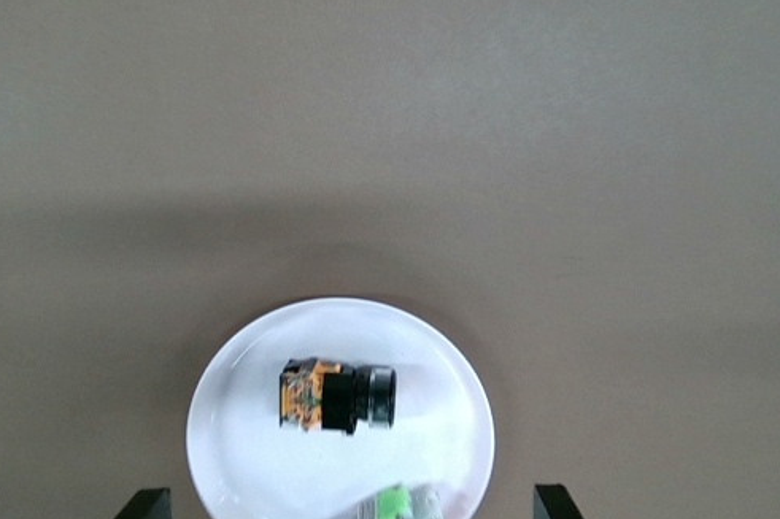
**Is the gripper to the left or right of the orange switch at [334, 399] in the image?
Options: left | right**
right

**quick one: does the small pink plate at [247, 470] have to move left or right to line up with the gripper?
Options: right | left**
right

